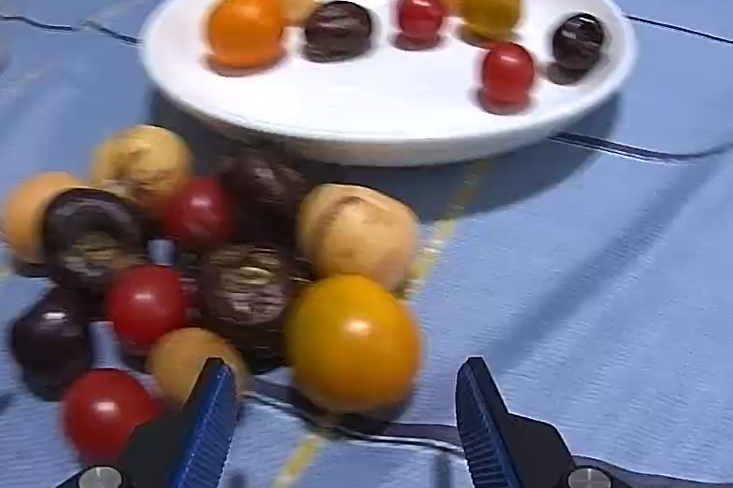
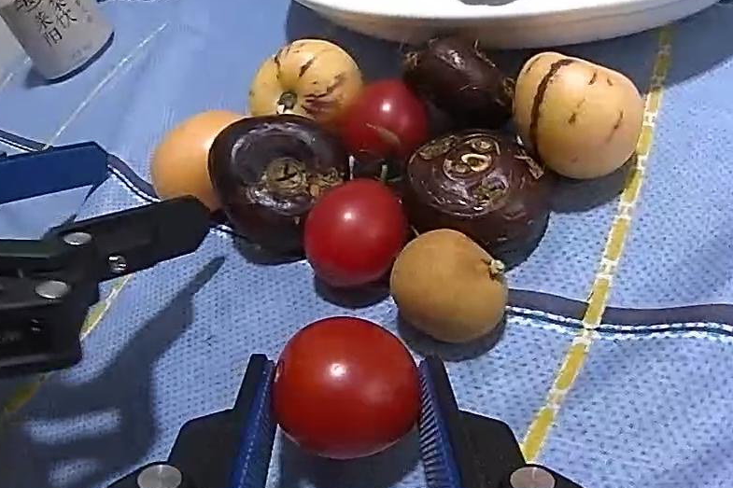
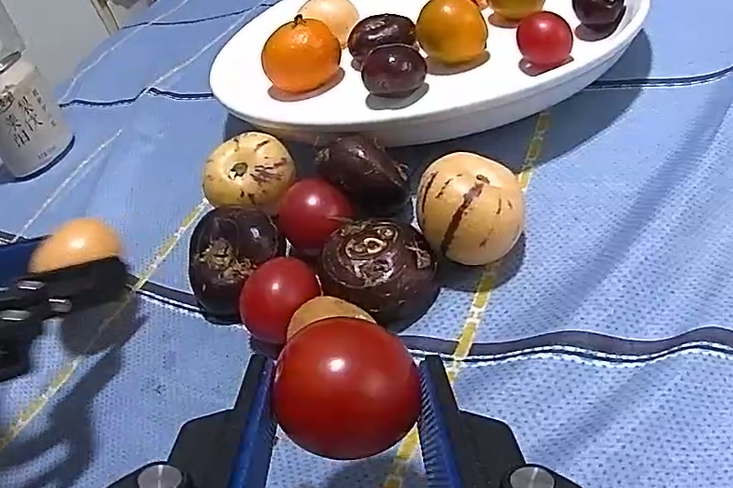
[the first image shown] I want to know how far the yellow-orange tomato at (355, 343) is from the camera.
0.147 m or so.
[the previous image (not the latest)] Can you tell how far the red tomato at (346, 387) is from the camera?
0.107 m, roughly.
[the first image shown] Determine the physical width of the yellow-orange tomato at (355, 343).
About 0.038 m, judging by the image.
